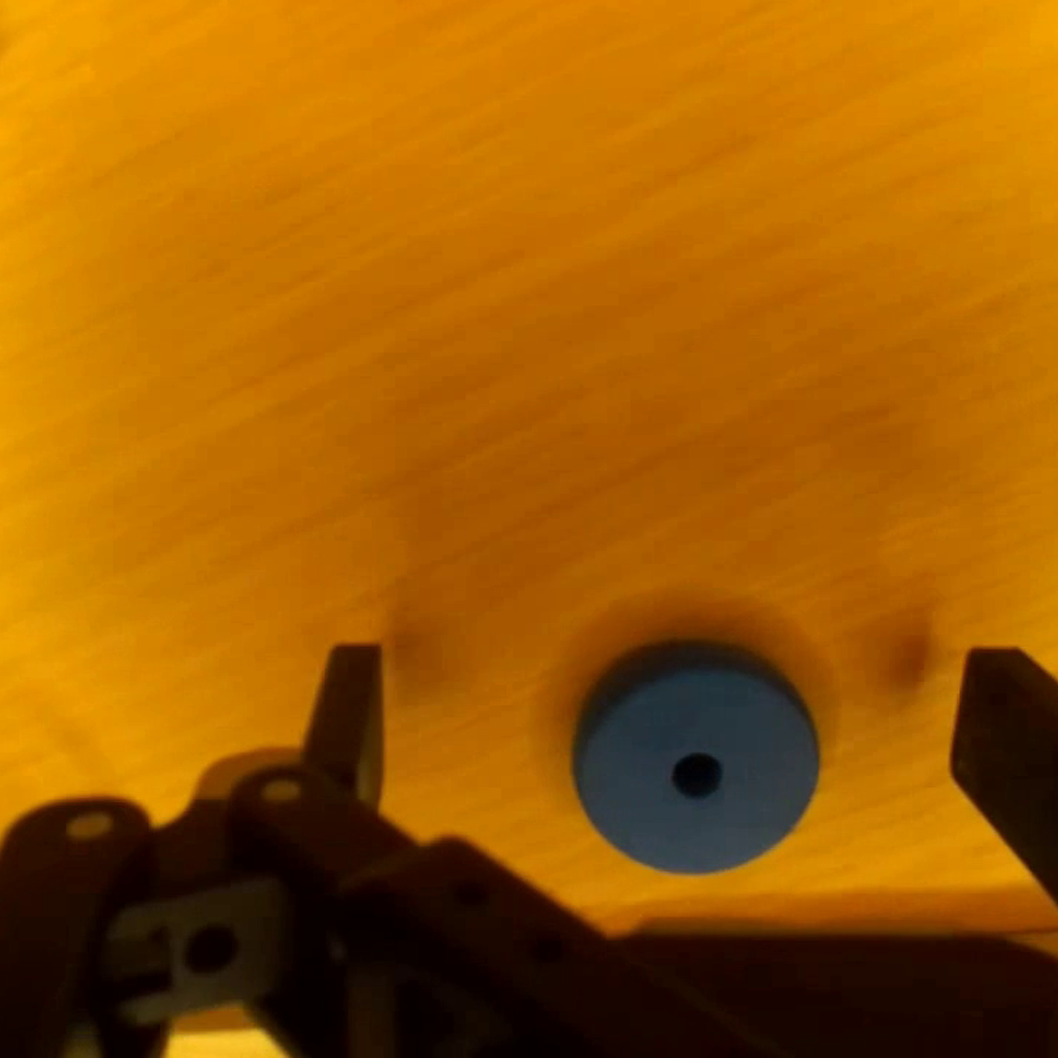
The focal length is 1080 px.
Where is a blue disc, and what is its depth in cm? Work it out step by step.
Position in the image: (697, 739)
Edge pixels: (573, 758), (817, 758)
Apparent size = 817 − 573 = 244 px
True size ≈ 3.8 cm
Depth = focal length × true size ÷ apparent size = 1080 × 3.8 ÷ 244 = 16.8 cm
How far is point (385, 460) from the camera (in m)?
0.164
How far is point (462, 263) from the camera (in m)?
0.154
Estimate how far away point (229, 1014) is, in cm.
18.7
